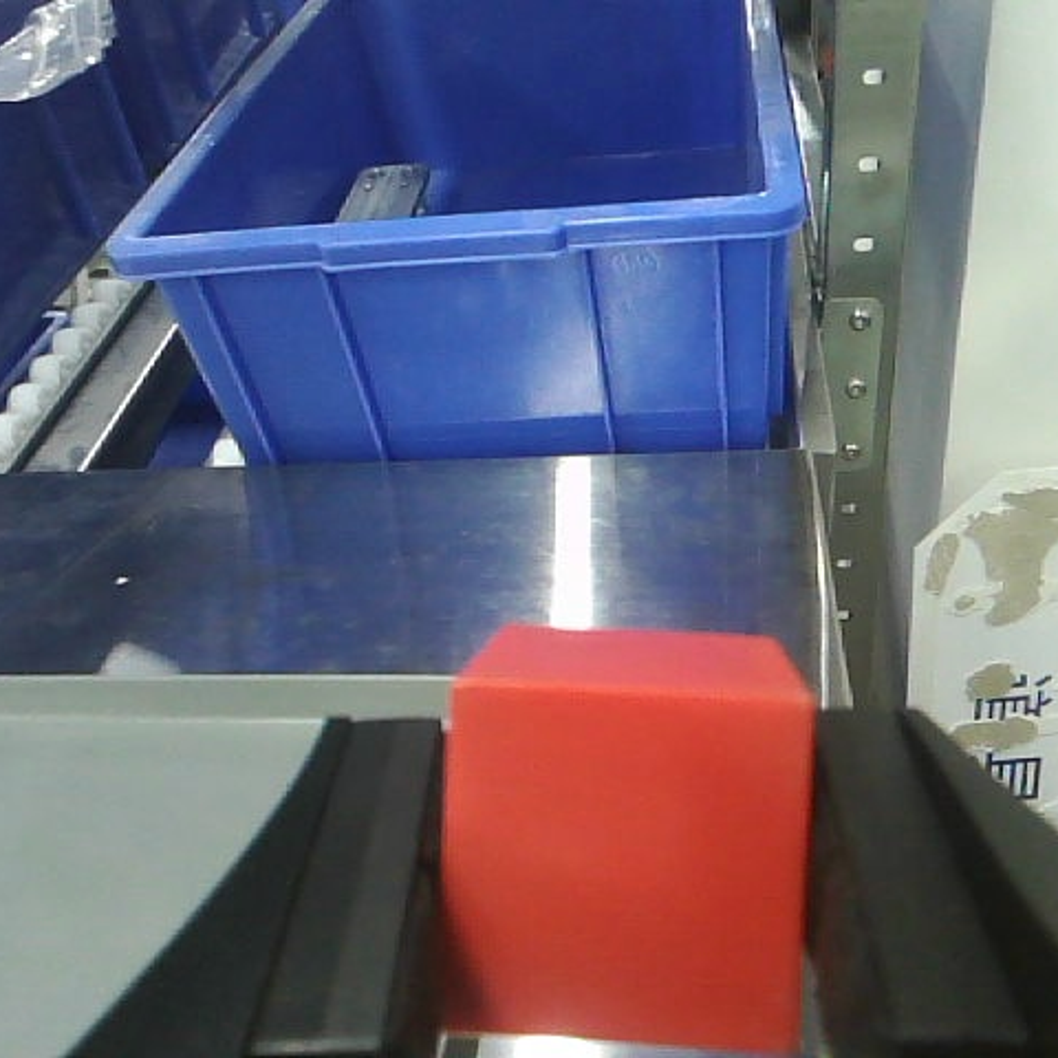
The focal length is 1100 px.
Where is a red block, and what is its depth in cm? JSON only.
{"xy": [629, 770], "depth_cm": 9.6}
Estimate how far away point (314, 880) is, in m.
0.087
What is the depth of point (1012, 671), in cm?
93.4
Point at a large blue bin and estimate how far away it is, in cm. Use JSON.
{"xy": [585, 298], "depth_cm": 54.5}
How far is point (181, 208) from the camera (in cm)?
59.3
